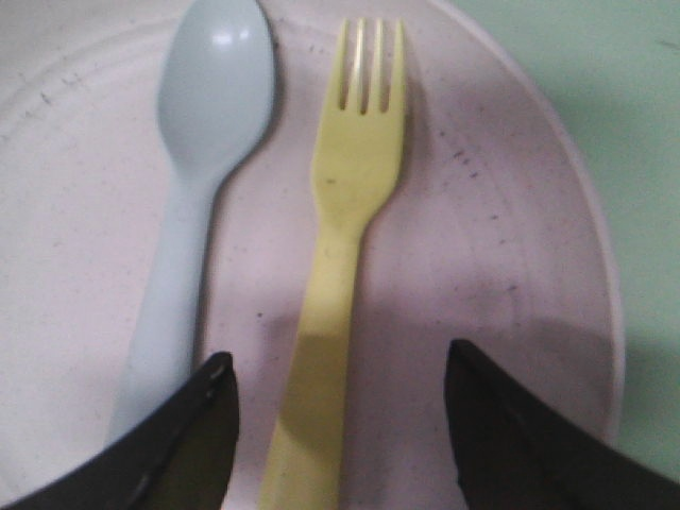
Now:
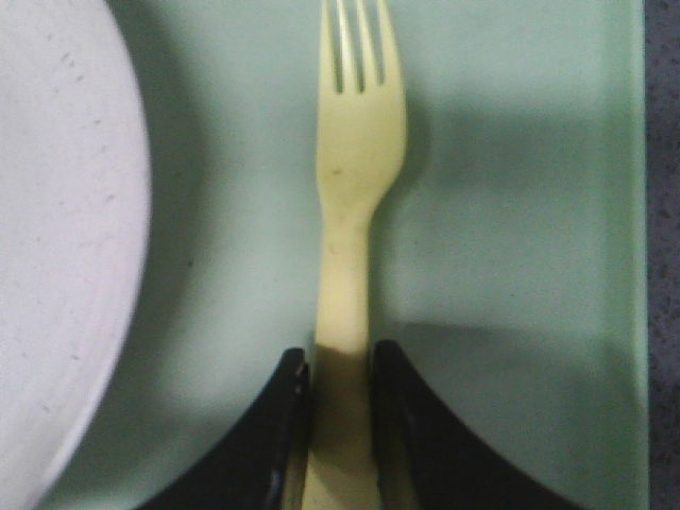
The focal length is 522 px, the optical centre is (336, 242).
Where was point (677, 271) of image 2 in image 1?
out of view
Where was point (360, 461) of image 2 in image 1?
moved
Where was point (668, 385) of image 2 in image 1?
out of view
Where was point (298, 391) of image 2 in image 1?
on the gripper
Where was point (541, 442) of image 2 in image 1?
out of view
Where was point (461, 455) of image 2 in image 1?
on the gripper
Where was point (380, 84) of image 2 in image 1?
moved
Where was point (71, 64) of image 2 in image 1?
[461, 160]
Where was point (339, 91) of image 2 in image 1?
moved
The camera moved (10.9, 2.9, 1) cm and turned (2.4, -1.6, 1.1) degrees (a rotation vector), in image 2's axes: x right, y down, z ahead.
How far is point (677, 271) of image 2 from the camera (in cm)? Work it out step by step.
In image 1: out of view, so can't triangulate
Depth by eye ~ 13.7 cm
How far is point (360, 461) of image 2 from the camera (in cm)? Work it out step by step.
In image 1: it moved, so can't triangulate
Depth by eye ~ 10.5 cm
